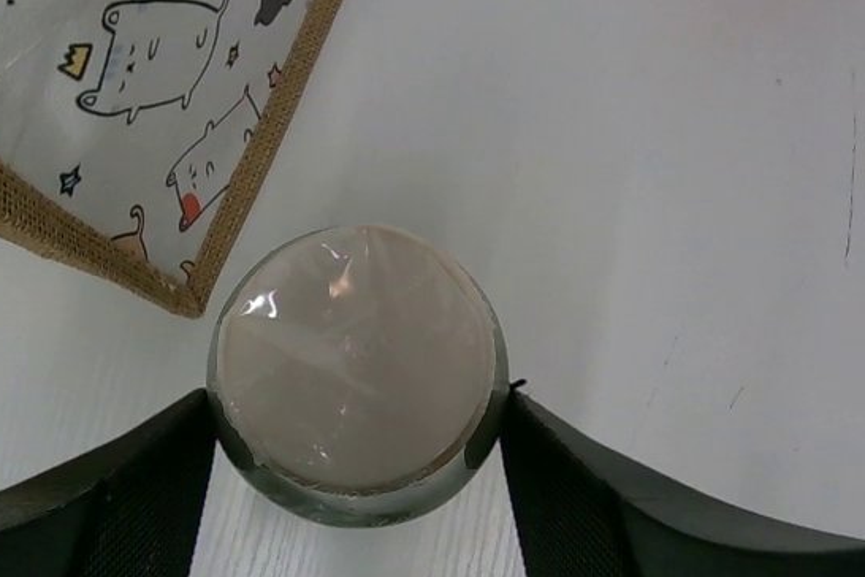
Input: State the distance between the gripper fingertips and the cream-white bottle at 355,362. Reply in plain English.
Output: The distance separating the cream-white bottle at 355,362 from the fingertips is 2.1 centimeters.
